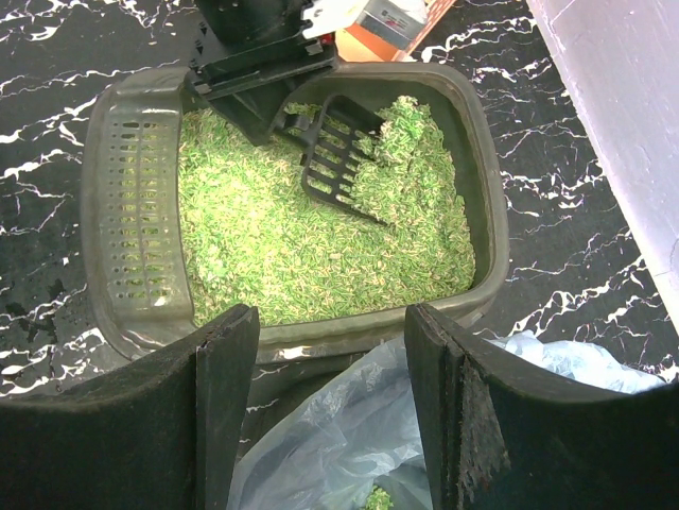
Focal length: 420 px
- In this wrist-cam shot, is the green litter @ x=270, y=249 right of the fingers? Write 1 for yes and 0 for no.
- 0
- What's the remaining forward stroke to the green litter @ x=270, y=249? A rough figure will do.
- roughly 7 inches
